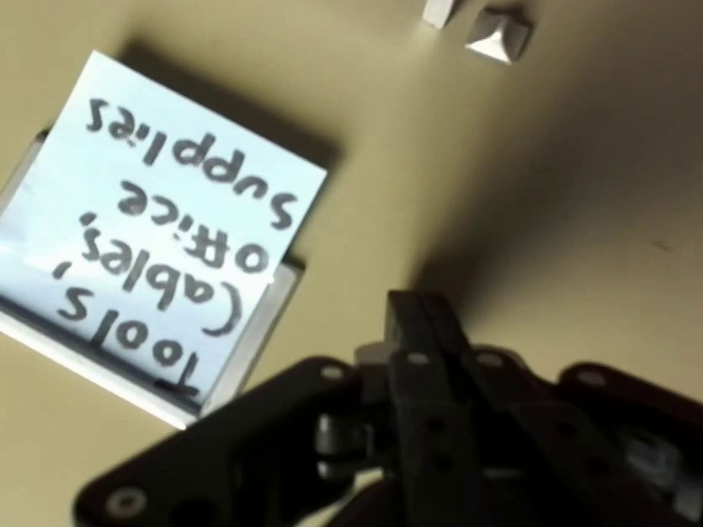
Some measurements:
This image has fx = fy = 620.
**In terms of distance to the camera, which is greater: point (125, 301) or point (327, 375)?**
Point (125, 301)

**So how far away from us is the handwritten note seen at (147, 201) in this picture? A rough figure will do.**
198 mm

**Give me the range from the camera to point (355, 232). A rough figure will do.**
207 mm

